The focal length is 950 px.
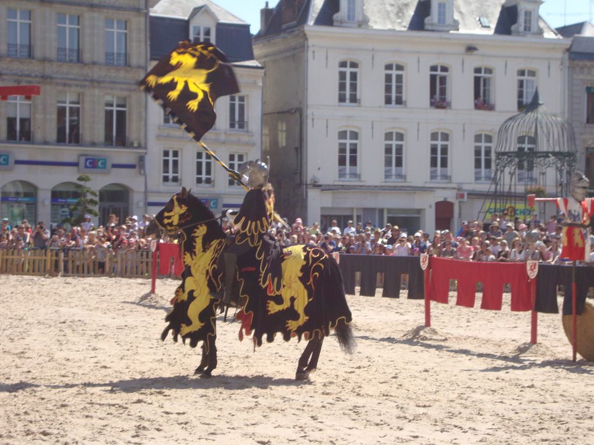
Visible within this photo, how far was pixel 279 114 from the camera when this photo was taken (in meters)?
41.8

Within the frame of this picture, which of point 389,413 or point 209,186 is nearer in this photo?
point 389,413

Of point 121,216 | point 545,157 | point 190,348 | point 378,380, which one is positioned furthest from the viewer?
point 121,216

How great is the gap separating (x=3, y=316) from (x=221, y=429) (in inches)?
366

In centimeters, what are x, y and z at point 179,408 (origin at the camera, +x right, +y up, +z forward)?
(-114, -181, 921)

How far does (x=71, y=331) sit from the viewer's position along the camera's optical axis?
14.8 metres

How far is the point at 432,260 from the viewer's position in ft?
51.8

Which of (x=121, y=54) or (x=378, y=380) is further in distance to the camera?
(x=121, y=54)

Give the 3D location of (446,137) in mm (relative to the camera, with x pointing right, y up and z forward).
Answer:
(6467, 3681, 41000)

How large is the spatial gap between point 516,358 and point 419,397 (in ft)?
11.7

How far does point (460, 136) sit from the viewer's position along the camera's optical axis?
40906 millimetres

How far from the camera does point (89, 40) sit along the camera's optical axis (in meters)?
36.5

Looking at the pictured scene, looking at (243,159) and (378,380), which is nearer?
(378,380)

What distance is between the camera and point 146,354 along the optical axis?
12.7 metres

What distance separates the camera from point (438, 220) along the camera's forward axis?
40.8m

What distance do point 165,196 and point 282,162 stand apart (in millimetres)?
6167

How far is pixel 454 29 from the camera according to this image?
41031 mm

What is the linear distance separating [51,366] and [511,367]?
5.84 meters

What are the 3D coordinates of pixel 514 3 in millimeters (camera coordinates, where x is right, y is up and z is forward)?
(9740, 9806, 42406)

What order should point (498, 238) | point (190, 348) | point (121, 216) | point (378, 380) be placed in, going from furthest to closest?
point (121, 216), point (498, 238), point (190, 348), point (378, 380)

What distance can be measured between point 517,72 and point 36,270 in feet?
80.4

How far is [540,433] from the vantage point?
27.8ft

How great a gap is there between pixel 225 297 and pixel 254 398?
140cm
